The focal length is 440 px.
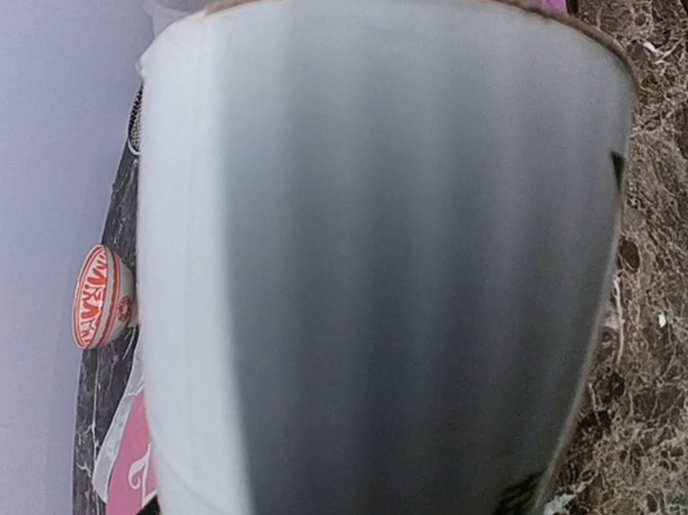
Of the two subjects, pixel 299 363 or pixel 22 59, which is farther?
pixel 22 59

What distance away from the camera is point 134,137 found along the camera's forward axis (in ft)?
1.956

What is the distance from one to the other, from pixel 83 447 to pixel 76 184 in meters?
0.399

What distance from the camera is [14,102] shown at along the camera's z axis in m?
0.511

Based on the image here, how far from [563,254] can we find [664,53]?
0.628 ft

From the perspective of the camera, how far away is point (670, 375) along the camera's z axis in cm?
13.8

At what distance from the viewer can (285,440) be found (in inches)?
2.18

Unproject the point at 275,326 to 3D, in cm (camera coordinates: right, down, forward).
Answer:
(-0.9, 0.9, 5.4)

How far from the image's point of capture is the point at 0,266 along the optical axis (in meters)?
0.493

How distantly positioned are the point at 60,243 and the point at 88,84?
273mm

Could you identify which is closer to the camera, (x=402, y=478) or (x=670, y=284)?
(x=402, y=478)

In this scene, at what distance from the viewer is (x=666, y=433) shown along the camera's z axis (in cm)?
13.2

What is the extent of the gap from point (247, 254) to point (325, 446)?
0.091ft

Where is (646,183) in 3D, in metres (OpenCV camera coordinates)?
(0.133, -0.032, 0.160)

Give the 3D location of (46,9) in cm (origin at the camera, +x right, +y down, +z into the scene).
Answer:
(-49.8, -42.6, 54.1)

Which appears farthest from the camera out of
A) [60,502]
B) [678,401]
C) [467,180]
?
[60,502]

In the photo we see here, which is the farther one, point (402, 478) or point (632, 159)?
point (632, 159)

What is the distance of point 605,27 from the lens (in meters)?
0.182

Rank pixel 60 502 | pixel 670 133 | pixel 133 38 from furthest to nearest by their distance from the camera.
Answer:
pixel 133 38 → pixel 60 502 → pixel 670 133

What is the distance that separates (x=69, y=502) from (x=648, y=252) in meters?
0.768

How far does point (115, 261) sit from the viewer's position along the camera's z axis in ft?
1.304

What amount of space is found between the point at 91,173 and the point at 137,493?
669 mm

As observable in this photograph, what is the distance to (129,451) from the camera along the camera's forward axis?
355 millimetres
